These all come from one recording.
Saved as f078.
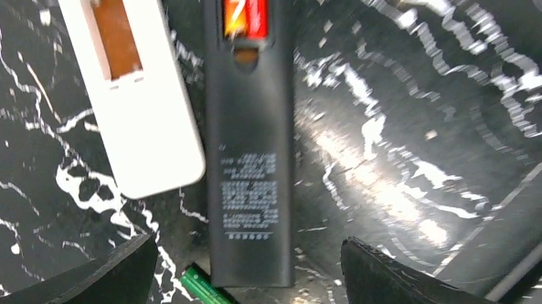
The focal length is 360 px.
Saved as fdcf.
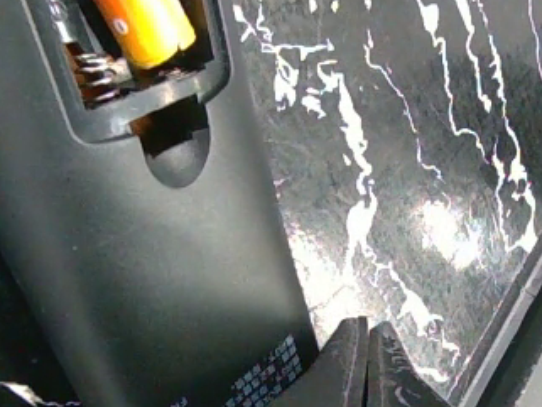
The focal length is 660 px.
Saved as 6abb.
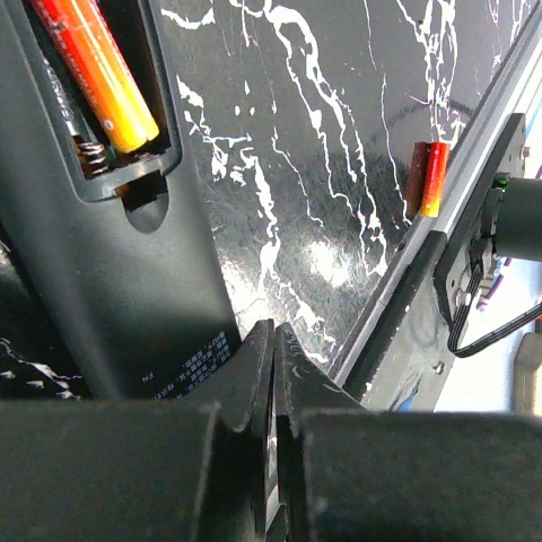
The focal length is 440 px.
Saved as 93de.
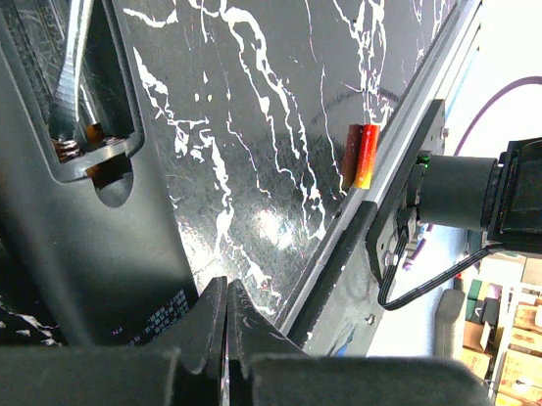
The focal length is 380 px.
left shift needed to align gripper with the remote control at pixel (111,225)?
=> yes
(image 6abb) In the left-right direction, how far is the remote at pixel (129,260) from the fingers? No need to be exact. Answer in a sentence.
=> The off-center distance of the remote at pixel (129,260) from the gripper centerline is 3 centimeters to the left.
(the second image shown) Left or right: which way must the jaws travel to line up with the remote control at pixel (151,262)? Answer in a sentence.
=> The side of the gripper that the remote control at pixel (151,262) is on is the left.
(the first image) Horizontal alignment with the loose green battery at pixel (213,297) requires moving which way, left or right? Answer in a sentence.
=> Relative to the end effector, the loose green battery at pixel (213,297) falls on the left.
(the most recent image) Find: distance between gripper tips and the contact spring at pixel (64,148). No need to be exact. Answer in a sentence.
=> The Euclidean distance from the gripper fingertips to the contact spring at pixel (64,148) is 8 centimeters.
